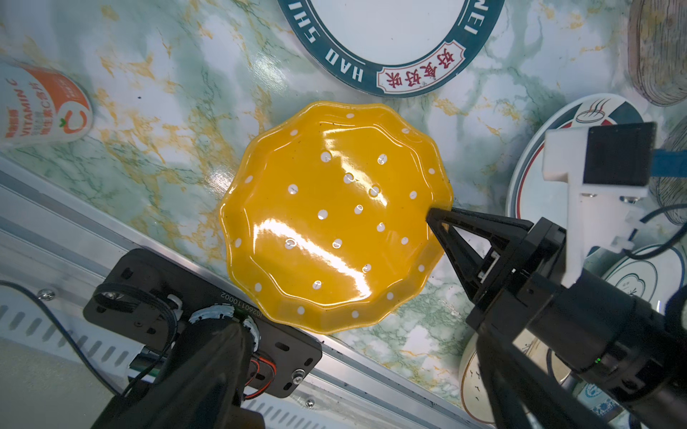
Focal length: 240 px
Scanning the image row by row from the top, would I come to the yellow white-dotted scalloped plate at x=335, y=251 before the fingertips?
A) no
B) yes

B

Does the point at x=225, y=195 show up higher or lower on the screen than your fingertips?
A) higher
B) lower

A

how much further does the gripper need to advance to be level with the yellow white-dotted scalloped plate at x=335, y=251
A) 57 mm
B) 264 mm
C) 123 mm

C

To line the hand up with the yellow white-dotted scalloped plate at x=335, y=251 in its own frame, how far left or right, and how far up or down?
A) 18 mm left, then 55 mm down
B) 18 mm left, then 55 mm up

A

